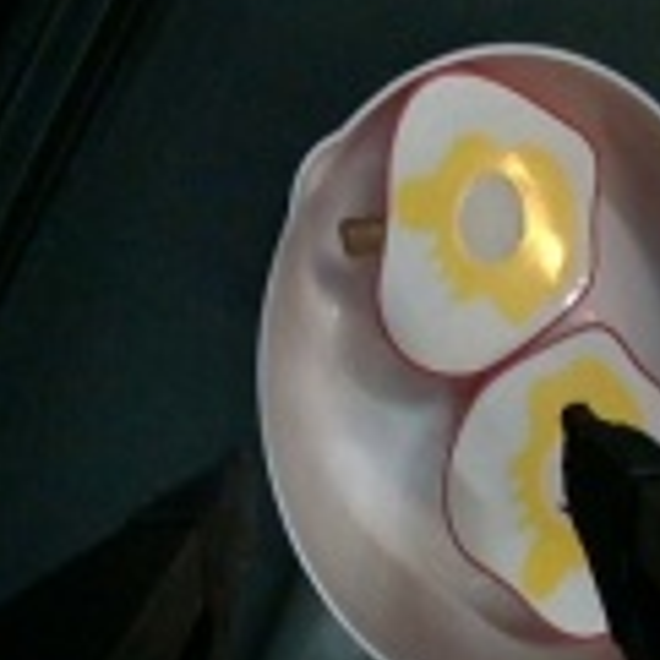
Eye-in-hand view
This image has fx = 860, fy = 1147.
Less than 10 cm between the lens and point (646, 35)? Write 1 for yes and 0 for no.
0
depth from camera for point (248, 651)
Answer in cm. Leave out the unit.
24.5
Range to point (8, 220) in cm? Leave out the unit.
24.0
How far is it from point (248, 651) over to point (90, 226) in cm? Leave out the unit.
10.0
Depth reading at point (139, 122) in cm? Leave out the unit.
23.7
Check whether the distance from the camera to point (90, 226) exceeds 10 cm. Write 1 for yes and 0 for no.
1
